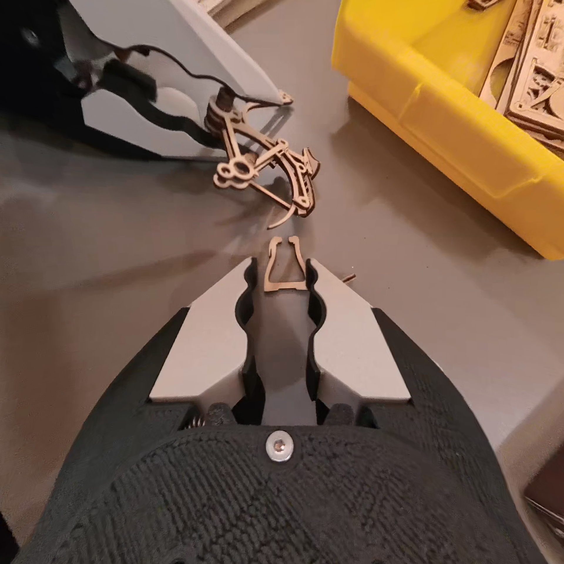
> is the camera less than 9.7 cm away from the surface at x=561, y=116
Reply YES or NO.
NO
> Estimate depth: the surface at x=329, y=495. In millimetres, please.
43 mm
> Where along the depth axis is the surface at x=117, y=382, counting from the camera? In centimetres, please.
6.8 cm
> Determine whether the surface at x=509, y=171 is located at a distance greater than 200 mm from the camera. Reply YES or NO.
NO
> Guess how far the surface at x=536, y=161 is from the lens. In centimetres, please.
11.5 cm
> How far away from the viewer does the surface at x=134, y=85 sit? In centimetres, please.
13.8 cm
